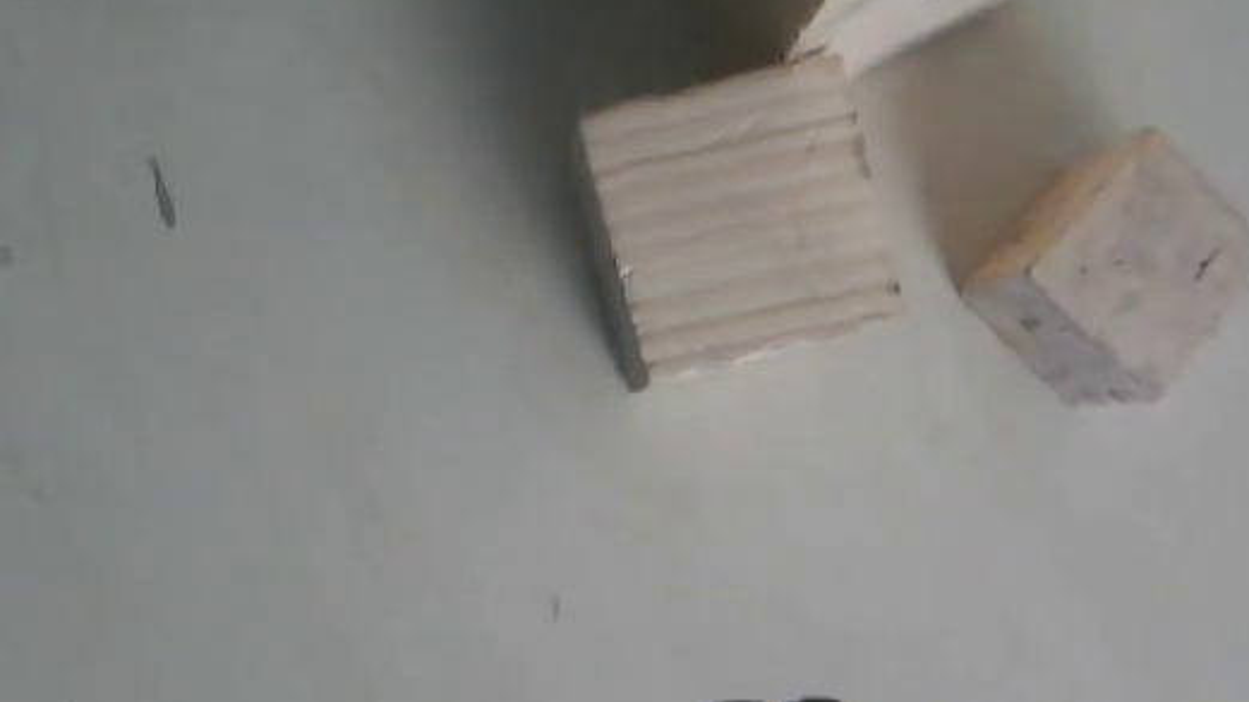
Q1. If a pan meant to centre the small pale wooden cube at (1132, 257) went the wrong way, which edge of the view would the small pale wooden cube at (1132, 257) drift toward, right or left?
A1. right

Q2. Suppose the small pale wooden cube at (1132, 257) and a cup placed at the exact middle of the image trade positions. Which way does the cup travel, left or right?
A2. right

